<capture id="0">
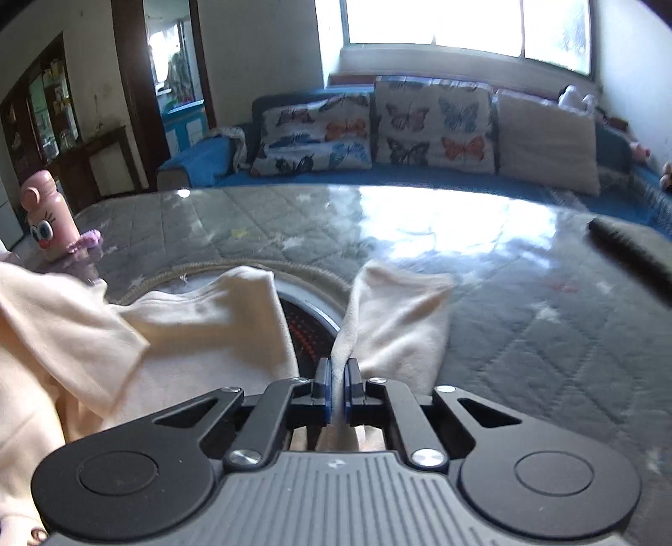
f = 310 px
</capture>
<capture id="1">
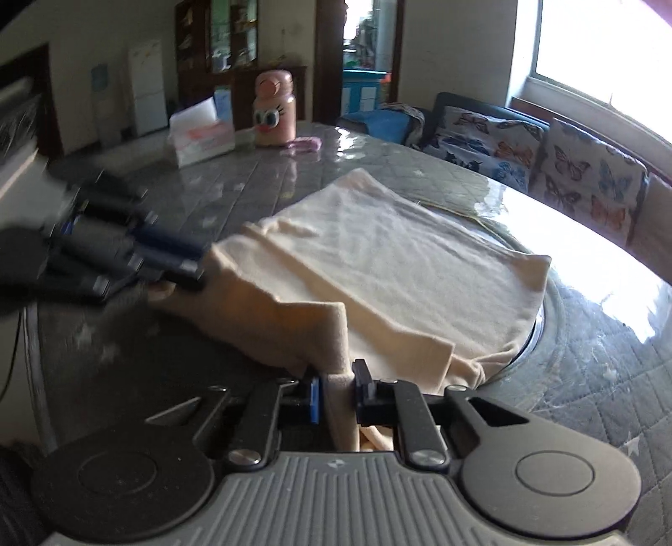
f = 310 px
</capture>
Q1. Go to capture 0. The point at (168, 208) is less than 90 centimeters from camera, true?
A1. yep

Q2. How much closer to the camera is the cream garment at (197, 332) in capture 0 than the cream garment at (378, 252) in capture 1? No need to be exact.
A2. 11 centimeters

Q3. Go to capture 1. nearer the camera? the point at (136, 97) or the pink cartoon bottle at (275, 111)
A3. the pink cartoon bottle at (275, 111)

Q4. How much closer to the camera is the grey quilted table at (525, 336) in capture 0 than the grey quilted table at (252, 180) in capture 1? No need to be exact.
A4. 23 centimeters

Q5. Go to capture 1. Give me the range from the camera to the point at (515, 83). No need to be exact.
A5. roughly 142 centimeters

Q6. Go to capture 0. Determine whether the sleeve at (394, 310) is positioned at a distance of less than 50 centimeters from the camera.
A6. yep

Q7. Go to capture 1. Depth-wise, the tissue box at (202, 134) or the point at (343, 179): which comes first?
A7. the point at (343, 179)

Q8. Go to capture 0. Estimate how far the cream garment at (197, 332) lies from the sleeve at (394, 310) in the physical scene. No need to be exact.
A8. roughly 14 centimeters

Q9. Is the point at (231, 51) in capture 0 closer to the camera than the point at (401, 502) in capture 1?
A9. nope

